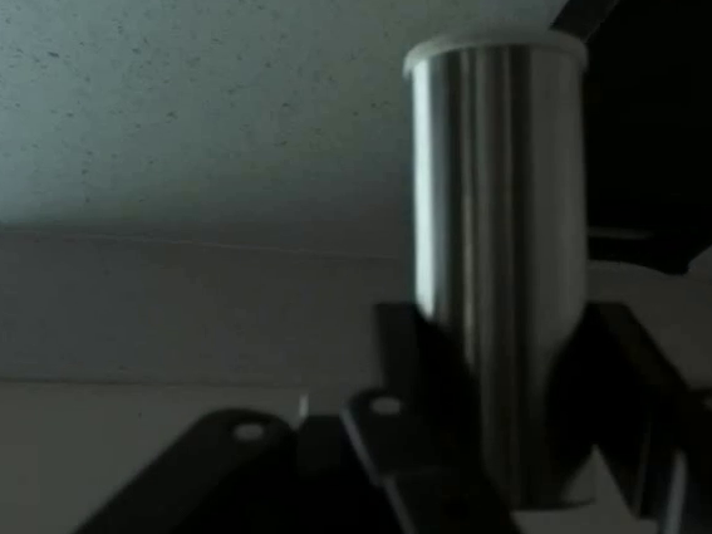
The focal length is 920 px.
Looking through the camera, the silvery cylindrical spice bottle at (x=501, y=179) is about 152 millimetres away.
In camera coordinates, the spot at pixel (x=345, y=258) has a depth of 696 millimetres.
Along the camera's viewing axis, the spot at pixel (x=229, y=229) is 648 millimetres out.
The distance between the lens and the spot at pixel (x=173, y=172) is 577 millimetres.
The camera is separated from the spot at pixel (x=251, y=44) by 479 millimetres.
